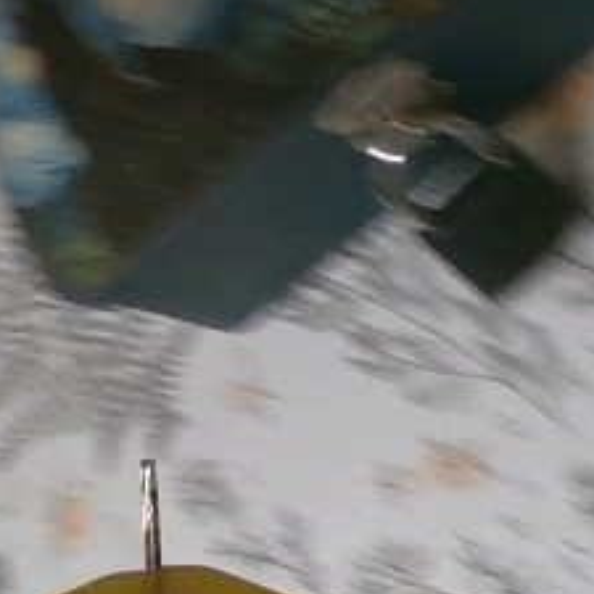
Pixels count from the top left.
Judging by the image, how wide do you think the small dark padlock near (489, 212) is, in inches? about 1.0 inches
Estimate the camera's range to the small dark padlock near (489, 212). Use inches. about 9.3 inches
